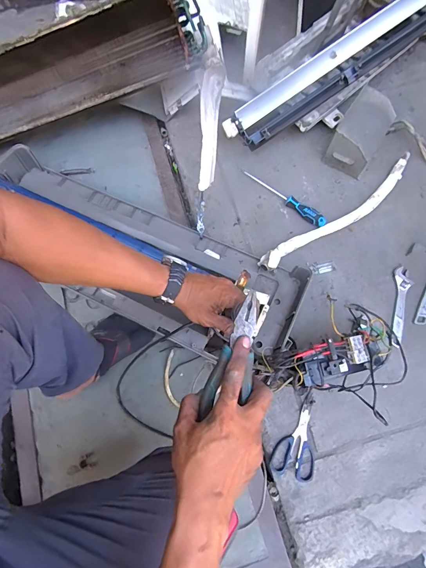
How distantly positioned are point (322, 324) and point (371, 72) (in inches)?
28.07

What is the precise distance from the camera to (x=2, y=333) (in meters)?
0.280

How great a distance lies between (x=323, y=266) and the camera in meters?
0.766

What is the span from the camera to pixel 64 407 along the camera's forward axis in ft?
2.282

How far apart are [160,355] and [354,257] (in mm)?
535

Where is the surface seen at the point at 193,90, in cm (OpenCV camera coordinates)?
(-5.0, -49.3, 78.3)

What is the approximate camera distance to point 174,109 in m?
0.840

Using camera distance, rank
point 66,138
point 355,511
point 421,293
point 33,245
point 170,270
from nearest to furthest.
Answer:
point 33,245 → point 170,270 → point 355,511 → point 421,293 → point 66,138

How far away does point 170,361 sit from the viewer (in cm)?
71.9

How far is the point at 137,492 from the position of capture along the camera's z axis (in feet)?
1.382

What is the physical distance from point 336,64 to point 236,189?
39.6cm

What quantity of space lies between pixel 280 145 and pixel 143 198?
1.312ft

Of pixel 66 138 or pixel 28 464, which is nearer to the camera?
pixel 28 464

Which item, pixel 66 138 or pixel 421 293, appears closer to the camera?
pixel 421 293

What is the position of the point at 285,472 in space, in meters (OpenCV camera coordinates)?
(0.156, 0.405, 0.659)

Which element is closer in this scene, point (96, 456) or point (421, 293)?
point (96, 456)

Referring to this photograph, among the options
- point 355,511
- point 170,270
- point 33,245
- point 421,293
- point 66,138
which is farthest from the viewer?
point 66,138

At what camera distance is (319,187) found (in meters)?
0.825

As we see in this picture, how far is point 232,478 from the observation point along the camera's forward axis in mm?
306

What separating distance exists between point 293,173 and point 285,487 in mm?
755

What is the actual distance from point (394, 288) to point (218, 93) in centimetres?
60.3

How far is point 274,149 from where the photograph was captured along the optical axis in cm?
83.5

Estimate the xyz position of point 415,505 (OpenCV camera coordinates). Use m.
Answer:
(0.435, 0.476, 0.659)
